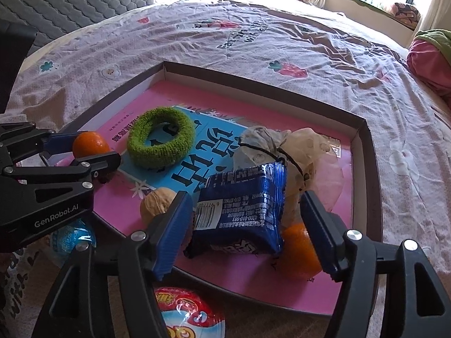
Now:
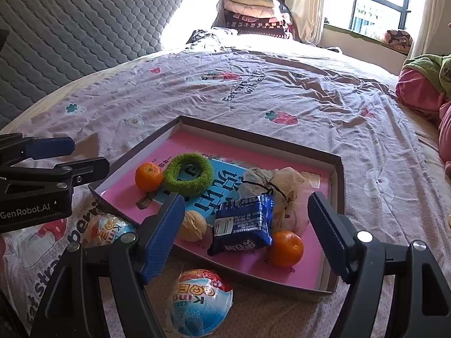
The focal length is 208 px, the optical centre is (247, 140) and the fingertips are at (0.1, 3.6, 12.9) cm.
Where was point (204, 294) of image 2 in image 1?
out of view
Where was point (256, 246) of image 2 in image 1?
[257, 250]
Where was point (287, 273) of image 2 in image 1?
[302, 284]
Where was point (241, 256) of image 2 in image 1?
[235, 259]
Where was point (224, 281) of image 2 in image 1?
[211, 306]
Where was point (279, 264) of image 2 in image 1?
[292, 273]
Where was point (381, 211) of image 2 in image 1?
[411, 193]
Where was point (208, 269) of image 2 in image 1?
[185, 288]
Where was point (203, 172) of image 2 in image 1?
[180, 132]
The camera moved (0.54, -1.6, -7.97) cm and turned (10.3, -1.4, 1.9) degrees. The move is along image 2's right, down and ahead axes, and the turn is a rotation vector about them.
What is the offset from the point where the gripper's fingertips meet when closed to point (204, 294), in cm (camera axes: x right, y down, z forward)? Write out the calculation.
In image 1: out of view, so can't triangulate
Depth by eye ≈ 11.8 cm
Right of the camera ≈ -3.1 cm
Down from the camera ≈ 11.2 cm
From the fingertips = (right, down, depth) − fingertips = (-3.1, 11.2, 11.8) − (0.1, 3.6, 12.9) = (-3.2, 7.6, -1.1) cm
Between the fingers? no
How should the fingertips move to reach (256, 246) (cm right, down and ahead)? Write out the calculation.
In image 1: (257, 250)
Lens distortion: noticeable, but triangulation still works here
With the camera's turn undone = (257, 250) rotated by (-10.3, 1.4, -1.9) degrees = (268, 303)
Disparity in y = 303 − 246 = 57 px
Pixels from centre = 303 − 140 = 163 px
Depth = (focal length × move down − pixels from centre × move ahead) ÷ disparity = (208 × (-1.6) − 163 × (-7.97)) ÷ 57 = (-332.8 − (-1299.11)) ÷ 57 = 966.31 ÷ 57 = 17.0 cm
Right of the camera ≈ 0.8 cm
Down from the camera ≈ 9.6 cm
From the fingertips = (right, down, depth) − fingertips = (0.8, 9.6, 17.0) − (0.1, 3.6, 12.9) = (0.7, 6.0, 4.1) cm
Between the fingers? no
